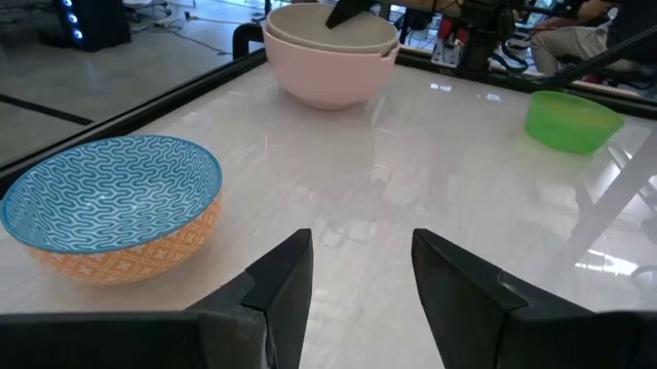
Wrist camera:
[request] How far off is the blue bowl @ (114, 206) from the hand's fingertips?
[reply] 21.9 centimeters
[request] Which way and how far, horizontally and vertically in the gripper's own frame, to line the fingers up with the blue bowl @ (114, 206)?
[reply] left: 17.2 centimeters and down: 4.2 centimeters
